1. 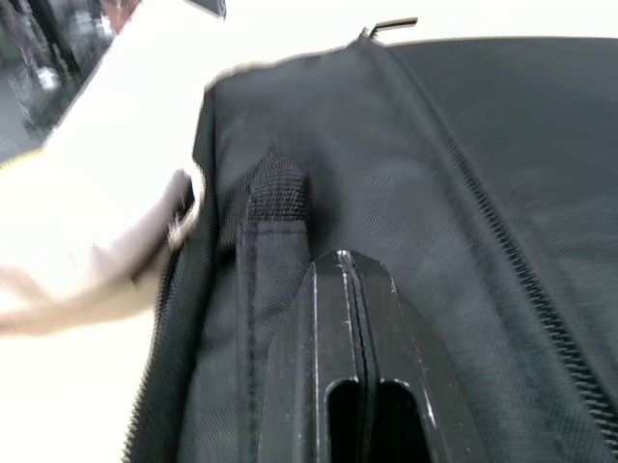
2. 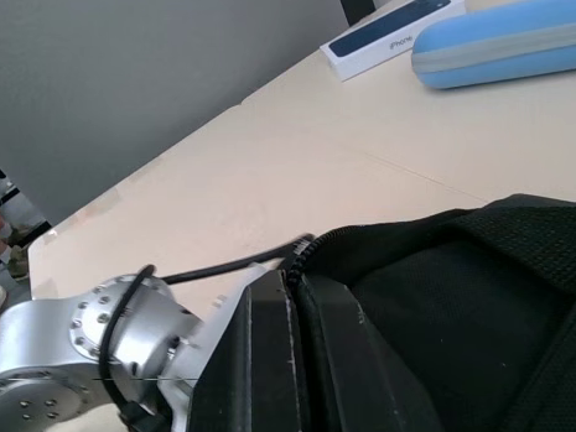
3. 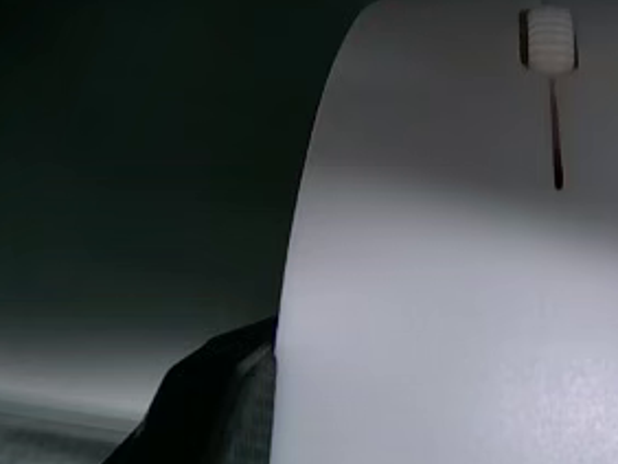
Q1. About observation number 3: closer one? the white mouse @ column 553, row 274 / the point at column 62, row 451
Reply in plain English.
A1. Of the white mouse @ column 553, row 274 and the point at column 62, row 451, the shallower in depth is the white mouse @ column 553, row 274.

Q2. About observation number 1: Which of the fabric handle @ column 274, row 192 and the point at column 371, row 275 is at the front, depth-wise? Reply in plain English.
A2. Looking at the fabric handle @ column 274, row 192 and the point at column 371, row 275, what sits nearer the lens is the point at column 371, row 275.

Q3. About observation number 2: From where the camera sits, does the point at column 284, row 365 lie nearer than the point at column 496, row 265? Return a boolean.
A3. true

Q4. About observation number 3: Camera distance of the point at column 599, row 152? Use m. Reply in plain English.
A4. The distance from the camera to the point at column 599, row 152 is 0.084 metres.

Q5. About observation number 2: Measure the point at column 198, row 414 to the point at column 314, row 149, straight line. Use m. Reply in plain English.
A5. The Euclidean distance from the point at column 198, row 414 to the point at column 314, row 149 measures 0.505 metres.

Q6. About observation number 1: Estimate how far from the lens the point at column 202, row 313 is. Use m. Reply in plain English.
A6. The point at column 202, row 313 appears at a camera distance of 0.099 metres.

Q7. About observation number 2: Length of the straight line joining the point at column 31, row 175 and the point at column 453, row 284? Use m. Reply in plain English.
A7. The point at column 31, row 175 and the point at column 453, row 284 are 0.752 metres apart.

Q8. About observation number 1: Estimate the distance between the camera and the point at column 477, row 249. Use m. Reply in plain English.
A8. The point at column 477, row 249 sits 0.100 metres from the camera.

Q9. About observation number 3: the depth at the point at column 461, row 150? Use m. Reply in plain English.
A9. The depth of the point at column 461, row 150 is 0.085 metres.

